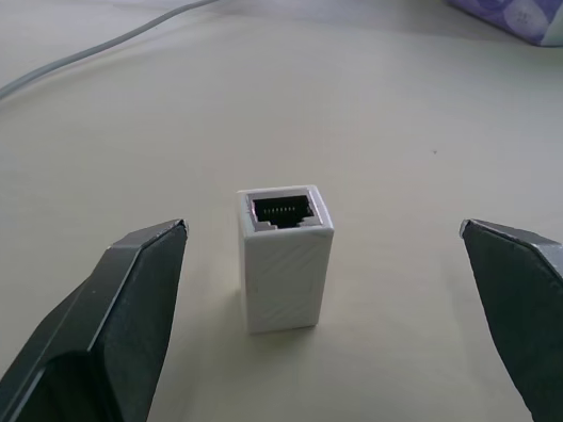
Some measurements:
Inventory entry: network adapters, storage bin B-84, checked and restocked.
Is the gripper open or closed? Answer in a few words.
It is open.

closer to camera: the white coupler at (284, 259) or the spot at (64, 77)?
white coupler at (284, 259)

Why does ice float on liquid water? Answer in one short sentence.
Ice floats because it is less dense than liquid water.

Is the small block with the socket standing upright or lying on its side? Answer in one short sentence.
It is standing upright with its socket facing up.

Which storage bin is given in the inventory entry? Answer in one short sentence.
The storage bin is B-84.

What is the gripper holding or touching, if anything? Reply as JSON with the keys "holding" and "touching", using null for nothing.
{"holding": null, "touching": null}

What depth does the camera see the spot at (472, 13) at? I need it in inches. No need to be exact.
15

